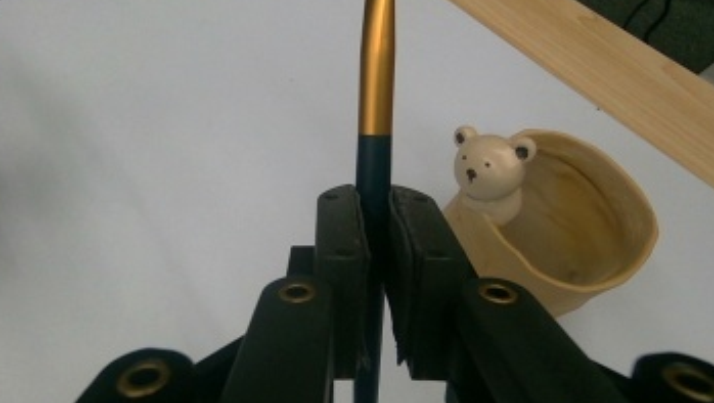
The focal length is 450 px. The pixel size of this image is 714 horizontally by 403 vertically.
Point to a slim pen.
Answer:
[375, 62]

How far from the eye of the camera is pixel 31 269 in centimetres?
26.1

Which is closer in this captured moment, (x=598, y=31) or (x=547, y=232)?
(x=547, y=232)

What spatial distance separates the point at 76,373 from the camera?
233mm

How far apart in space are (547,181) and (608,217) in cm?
3.4

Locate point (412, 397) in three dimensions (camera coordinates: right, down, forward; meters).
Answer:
(0.028, 0.101, 0.227)

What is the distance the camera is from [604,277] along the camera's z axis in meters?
0.210

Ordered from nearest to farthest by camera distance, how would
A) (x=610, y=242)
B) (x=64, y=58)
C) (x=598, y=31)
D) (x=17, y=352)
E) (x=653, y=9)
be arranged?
1. (x=610, y=242)
2. (x=17, y=352)
3. (x=64, y=58)
4. (x=598, y=31)
5. (x=653, y=9)

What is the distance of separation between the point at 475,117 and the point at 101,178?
0.842 feet

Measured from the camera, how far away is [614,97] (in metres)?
0.343

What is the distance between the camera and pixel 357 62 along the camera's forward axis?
336 mm

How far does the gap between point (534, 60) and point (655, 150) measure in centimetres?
11.5

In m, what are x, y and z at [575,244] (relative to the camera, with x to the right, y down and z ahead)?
(0.116, 0.023, 0.241)

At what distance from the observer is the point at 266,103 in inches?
12.54

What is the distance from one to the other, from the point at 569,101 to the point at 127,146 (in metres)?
0.308

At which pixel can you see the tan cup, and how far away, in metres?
[579,224], 0.234 metres

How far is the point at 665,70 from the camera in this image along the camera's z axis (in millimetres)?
354

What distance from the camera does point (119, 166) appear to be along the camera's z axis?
294 mm

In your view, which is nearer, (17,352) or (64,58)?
(17,352)
